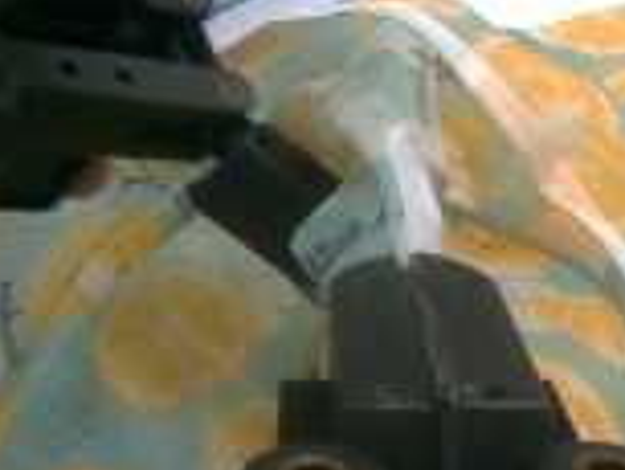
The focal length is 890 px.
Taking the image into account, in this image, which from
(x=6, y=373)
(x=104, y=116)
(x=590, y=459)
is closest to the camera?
(x=590, y=459)

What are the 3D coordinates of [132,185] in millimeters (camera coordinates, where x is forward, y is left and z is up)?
(259, 52, 14)

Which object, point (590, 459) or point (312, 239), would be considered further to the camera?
point (312, 239)

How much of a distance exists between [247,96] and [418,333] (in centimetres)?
9.2

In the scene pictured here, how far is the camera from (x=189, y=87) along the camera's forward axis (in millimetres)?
167

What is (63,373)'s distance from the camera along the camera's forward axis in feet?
0.785

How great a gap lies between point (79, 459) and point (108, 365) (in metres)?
0.026

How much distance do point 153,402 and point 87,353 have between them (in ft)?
0.076

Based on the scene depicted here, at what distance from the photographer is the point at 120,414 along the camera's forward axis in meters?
0.233

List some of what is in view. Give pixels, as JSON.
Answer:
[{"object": "clear strap", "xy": [484, 79]}]

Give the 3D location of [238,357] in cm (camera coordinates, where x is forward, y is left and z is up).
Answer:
(24.1, 2.0, -3.4)

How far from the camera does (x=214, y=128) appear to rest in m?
0.173

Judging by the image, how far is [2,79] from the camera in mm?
142

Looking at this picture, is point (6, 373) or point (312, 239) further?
point (6, 373)

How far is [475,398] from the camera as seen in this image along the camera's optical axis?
3.21 inches

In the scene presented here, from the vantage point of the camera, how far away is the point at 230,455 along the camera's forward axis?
0.740 ft

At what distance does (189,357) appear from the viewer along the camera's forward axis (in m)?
0.241
